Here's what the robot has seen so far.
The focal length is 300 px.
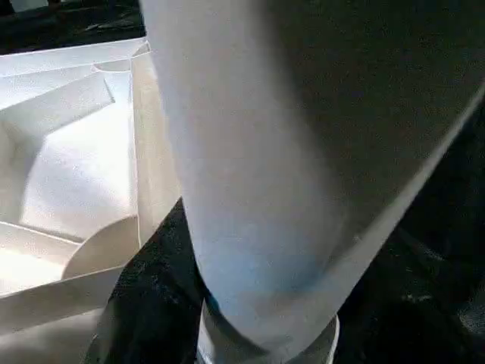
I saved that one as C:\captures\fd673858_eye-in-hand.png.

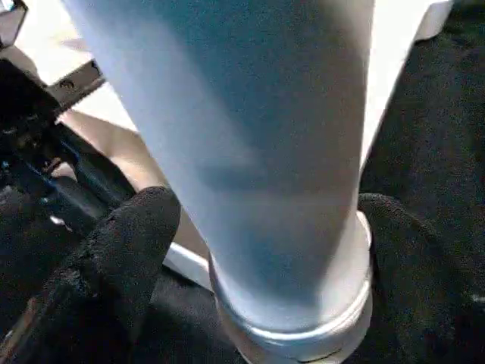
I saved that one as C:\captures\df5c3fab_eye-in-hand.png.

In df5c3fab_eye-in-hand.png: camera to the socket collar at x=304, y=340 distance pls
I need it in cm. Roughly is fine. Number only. 8
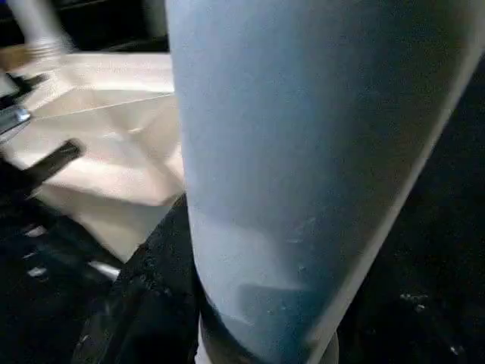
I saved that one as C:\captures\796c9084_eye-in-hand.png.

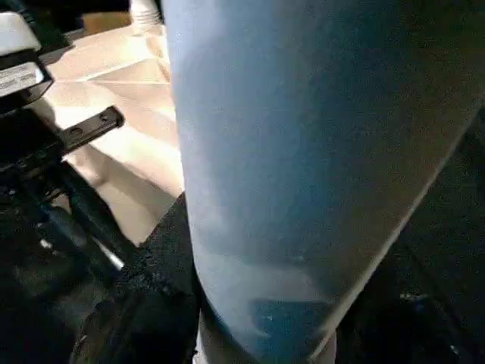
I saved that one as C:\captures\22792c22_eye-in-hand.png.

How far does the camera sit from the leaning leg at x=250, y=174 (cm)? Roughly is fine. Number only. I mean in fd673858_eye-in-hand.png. 5
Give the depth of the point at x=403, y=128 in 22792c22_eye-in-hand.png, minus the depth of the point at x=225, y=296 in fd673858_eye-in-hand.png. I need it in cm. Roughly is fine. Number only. -3
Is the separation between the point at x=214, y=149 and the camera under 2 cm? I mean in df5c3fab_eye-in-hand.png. No
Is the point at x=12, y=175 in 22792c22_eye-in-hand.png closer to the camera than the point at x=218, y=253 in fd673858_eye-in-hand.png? No
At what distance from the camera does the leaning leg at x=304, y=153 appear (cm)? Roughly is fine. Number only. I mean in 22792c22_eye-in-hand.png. 4
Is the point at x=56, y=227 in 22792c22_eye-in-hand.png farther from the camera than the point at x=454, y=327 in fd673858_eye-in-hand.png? Yes
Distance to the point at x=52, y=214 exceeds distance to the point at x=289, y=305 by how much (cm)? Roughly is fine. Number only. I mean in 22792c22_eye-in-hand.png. 13
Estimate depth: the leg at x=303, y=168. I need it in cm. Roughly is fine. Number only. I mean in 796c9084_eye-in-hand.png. 4
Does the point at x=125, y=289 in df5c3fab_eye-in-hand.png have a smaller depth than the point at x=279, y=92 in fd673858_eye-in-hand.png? No
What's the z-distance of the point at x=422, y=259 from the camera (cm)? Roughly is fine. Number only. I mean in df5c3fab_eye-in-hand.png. 7
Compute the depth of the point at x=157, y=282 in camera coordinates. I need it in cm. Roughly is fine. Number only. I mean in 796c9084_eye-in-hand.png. 7
